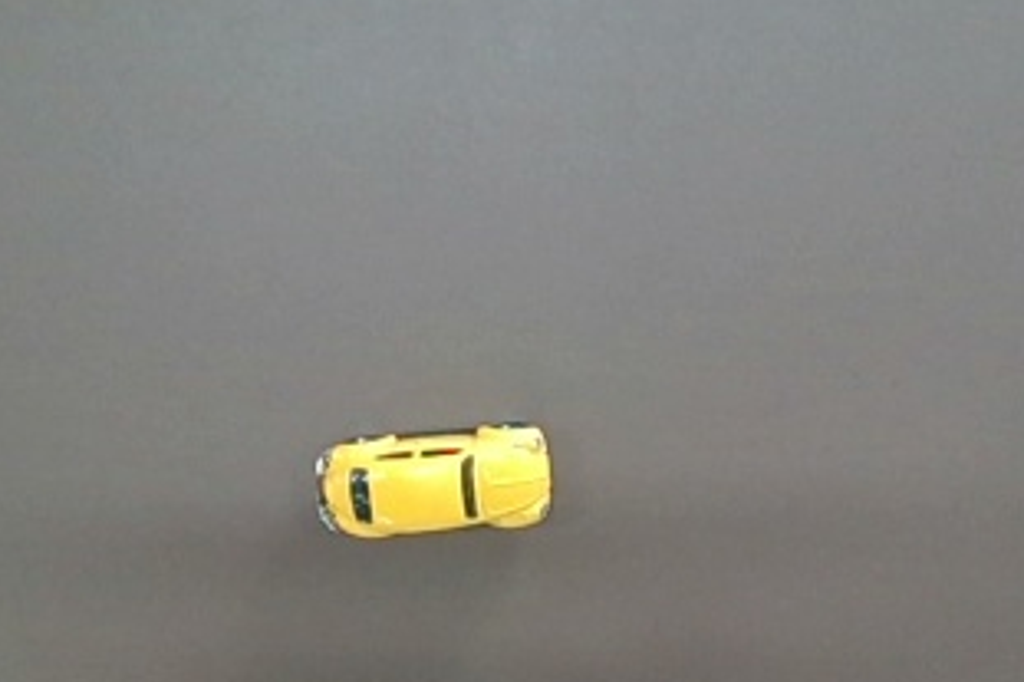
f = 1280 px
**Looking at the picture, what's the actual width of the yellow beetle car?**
Around 4.4cm.

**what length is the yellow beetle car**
Around 10.8cm.

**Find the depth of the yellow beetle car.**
Around 58.1cm.

